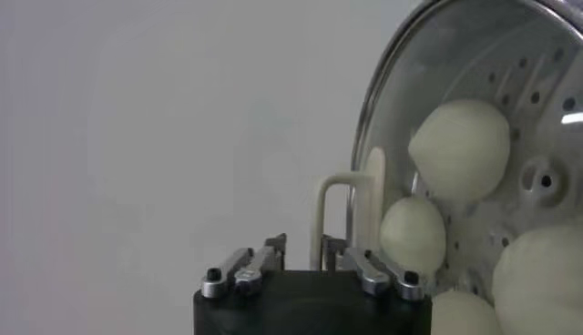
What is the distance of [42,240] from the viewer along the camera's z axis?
0.471 metres

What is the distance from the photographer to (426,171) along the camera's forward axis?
0.247 metres

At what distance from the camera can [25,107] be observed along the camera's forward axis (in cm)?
45.4

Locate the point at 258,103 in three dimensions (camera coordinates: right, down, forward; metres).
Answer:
(-0.056, -0.105, 0.483)

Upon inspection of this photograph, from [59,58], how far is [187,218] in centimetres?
31.2

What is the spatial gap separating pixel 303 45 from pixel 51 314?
1.950 ft

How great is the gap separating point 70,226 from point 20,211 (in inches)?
3.02

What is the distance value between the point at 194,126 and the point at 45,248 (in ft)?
1.010

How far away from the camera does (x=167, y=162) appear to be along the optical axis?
1.581 feet

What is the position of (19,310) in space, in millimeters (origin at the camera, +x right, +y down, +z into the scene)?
(-434, 225, 473)

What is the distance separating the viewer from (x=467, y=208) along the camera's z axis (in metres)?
0.245

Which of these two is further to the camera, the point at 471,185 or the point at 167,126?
the point at 167,126

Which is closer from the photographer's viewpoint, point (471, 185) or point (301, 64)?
point (471, 185)

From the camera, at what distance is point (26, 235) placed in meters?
0.468

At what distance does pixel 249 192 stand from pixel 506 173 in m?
0.367

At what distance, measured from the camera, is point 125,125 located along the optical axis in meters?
0.469

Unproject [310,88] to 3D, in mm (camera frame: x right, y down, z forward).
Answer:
(28, -131, 492)

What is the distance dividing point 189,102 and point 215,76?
59 mm

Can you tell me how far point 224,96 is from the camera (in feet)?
1.561

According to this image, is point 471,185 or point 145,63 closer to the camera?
point 471,185

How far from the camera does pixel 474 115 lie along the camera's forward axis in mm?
207
